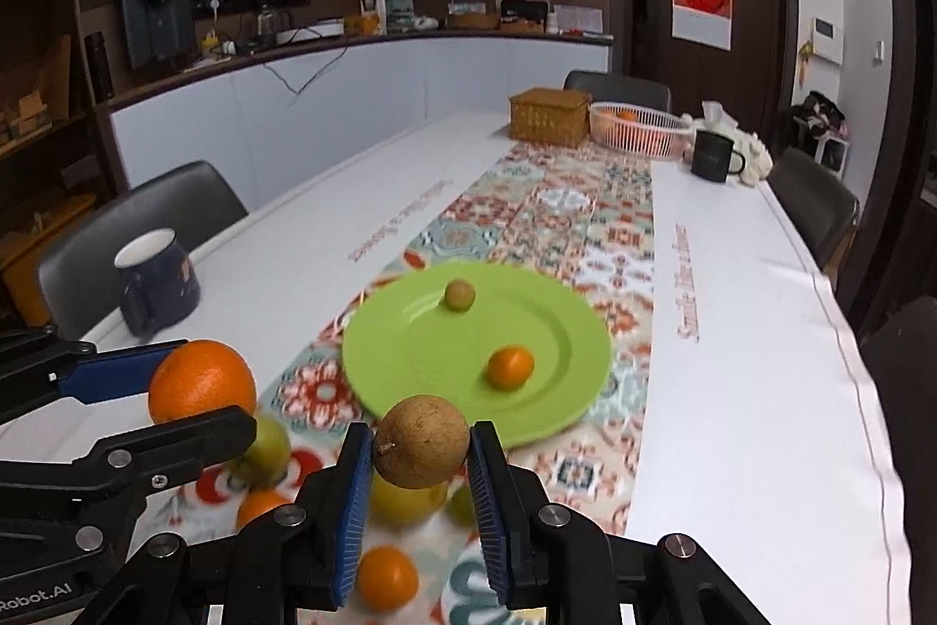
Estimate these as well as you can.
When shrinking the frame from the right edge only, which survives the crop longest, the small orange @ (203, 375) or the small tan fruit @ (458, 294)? the small orange
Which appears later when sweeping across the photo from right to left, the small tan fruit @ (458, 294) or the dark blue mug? the dark blue mug
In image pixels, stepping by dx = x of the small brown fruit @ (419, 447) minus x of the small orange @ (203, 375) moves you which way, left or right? right
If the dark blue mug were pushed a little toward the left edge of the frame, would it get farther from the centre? yes
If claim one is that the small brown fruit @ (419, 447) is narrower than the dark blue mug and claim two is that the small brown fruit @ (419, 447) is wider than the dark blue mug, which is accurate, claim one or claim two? claim one
